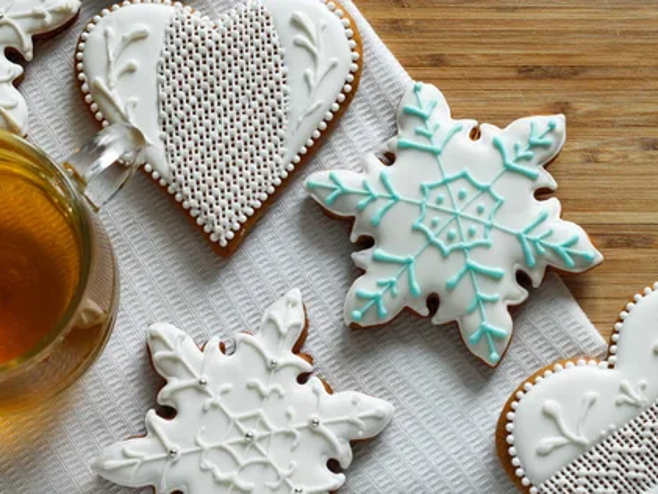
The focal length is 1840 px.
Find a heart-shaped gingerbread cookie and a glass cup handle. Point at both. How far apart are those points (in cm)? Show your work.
Heart-shaped gingerbread cookie: pixel (221, 94), depth ~ 57.5 cm
Glass cup handle: pixel (107, 161), depth ~ 53.3 cm
Difference in the image plane ~ 3.6 cm
Depth difference = 57.5 - 53.3 = 4.2 cm
Straight-line distance = sqrt(difference in the image plane**2 + depth difference**2) = sqrt(3.6**2 + 4.2**2) = 5.5 cm
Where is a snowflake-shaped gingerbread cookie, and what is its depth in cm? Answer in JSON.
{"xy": [457, 219], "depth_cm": 56.7}
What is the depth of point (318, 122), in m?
0.574
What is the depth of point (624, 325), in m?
0.566
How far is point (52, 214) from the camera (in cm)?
53.3
